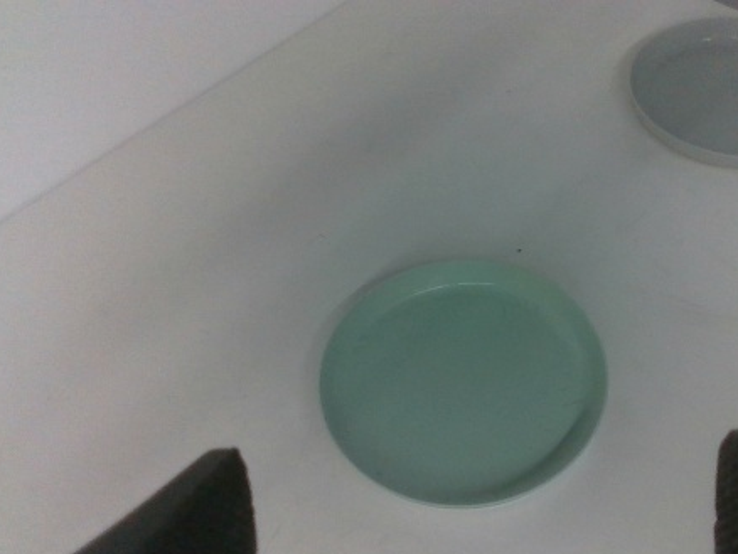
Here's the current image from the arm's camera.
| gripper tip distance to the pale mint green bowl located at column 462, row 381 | 40 cm |
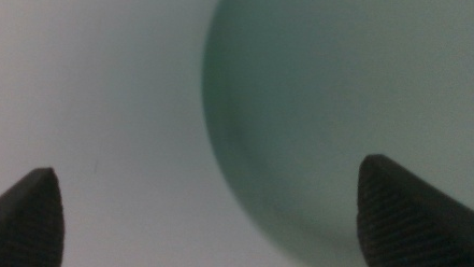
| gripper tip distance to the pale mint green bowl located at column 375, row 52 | 17 cm |
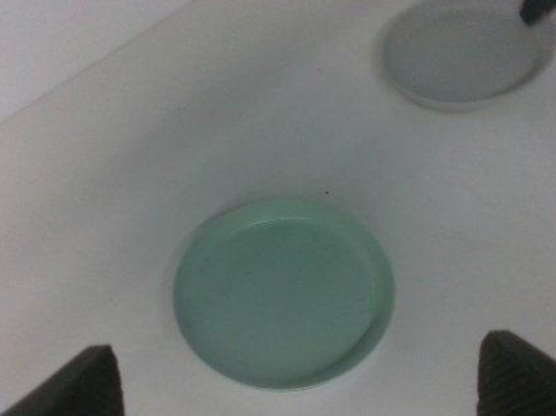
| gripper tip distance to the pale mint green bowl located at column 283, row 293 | 40 cm |
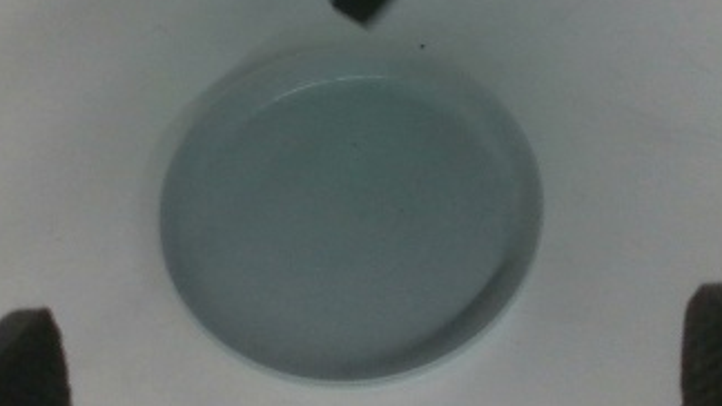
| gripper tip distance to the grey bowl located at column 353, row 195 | 41 cm |
